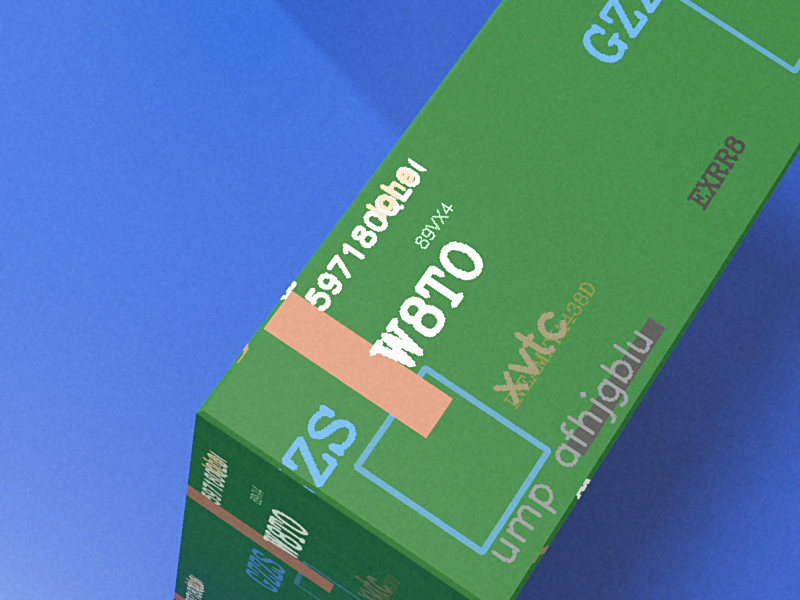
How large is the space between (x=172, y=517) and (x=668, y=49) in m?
0.231

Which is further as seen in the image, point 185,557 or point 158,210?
point 158,210

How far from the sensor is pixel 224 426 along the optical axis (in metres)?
0.294

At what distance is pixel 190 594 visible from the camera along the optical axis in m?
0.430

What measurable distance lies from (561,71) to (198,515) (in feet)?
0.366

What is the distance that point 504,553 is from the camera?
0.293 meters

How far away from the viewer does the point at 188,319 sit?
0.521 meters

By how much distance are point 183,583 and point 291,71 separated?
18.7 centimetres

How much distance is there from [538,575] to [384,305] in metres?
0.223

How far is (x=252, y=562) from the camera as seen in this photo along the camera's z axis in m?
0.362

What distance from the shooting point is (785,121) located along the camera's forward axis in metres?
0.327

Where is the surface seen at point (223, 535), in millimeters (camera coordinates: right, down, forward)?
(-35, 46, 357)

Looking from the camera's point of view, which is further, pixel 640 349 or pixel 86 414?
pixel 86 414

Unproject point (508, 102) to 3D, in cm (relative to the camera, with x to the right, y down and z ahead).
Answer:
(1.9, -3.5, 32.1)

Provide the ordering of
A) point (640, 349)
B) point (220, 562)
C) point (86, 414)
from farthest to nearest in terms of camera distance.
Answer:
1. point (86, 414)
2. point (220, 562)
3. point (640, 349)

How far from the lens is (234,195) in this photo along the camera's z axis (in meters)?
0.536

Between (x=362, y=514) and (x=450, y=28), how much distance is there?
11.73 inches

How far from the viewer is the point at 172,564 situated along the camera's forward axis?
497 millimetres

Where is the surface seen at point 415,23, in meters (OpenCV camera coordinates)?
(0.005, -0.085, 0.564)

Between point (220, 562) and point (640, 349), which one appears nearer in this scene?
point (640, 349)

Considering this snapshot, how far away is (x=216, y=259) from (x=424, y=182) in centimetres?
22.3

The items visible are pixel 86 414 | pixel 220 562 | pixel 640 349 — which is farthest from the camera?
pixel 86 414

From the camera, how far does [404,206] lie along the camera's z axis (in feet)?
1.021
